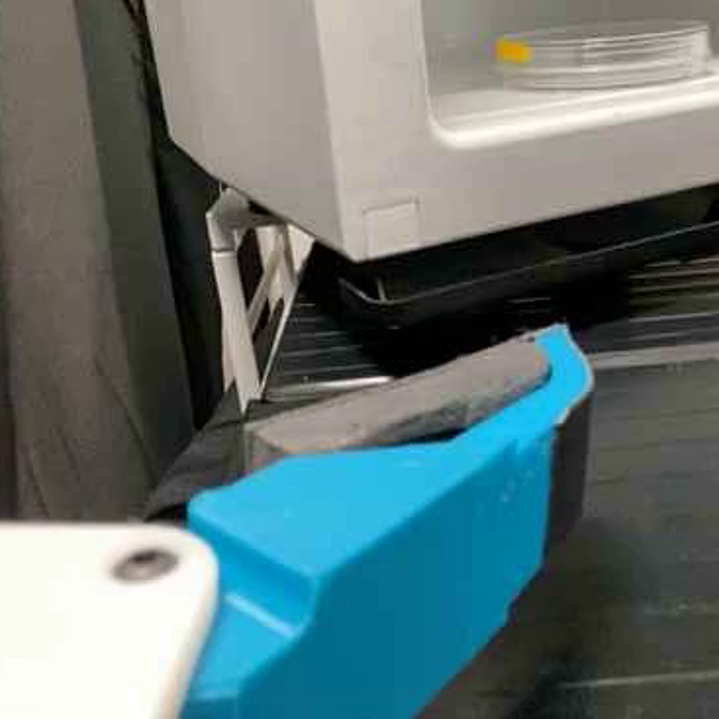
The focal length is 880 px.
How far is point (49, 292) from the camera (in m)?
0.763
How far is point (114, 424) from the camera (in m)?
0.808
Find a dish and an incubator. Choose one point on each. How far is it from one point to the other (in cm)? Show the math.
Dish: at (606, 49), depth ≈ 36.7 cm
Incubator: at (285, 16), depth ≈ 28.4 cm
Gap in the image plane ≈ 12.0 cm
Depth gap = 36.7 - 28.4 = 8.3 cm
Straight-line distance = √(gap in the image plane² + depth gap²) = √(12.0² + 8.3²) = 14.6 cm
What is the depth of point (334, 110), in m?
0.265
